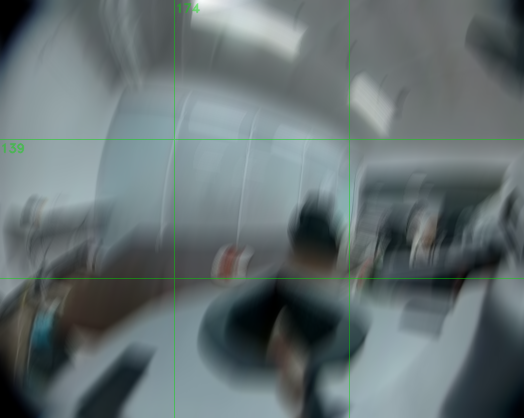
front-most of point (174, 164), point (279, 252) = point (279, 252)
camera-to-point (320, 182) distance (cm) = 259
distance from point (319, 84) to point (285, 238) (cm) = 300
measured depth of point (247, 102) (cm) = 199
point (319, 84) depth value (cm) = 201
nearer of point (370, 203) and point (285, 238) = point (285, 238)
